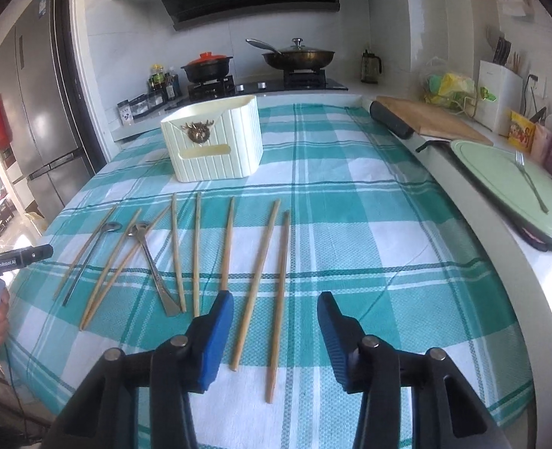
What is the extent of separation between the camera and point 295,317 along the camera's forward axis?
0.198 metres

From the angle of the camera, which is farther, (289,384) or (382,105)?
(382,105)

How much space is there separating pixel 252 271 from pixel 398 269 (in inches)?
6.20

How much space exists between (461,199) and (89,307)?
1.709 feet

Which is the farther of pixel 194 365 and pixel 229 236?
pixel 229 236

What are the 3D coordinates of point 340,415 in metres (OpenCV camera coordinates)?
(0.049, 0.141, 0.125)

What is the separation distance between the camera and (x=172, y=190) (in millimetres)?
398

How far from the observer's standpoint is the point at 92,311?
20.5cm

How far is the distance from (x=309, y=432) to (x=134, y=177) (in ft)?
1.862

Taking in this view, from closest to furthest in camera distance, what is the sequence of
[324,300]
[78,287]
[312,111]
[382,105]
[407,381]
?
[407,381] < [324,300] < [78,287] < [382,105] < [312,111]

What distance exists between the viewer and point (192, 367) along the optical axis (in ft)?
0.209

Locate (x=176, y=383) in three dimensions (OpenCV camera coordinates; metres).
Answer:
(-0.029, 0.046, 0.052)

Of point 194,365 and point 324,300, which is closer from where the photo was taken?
point 194,365

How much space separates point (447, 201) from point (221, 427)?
40.3cm

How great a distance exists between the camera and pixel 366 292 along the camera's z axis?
0.687ft

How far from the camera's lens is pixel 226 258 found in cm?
25.7

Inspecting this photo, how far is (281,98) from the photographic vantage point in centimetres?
71.6

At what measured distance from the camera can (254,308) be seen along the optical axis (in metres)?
0.210

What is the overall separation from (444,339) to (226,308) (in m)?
0.198

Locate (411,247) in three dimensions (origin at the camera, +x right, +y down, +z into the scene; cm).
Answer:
(16.1, 2.5, 24.3)

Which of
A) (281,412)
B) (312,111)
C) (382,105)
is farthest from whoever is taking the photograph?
(312,111)

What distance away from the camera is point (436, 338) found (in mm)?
157

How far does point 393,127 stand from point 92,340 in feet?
2.195
